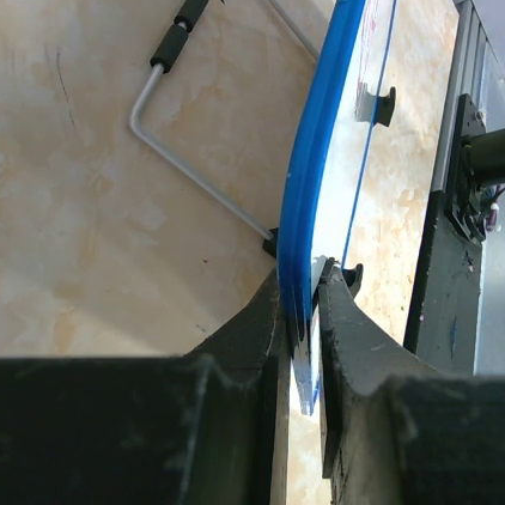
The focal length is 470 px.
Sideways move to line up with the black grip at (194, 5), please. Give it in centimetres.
Left: 6.0 centimeters.

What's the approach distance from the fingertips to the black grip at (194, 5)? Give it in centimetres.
16.7 centimeters.

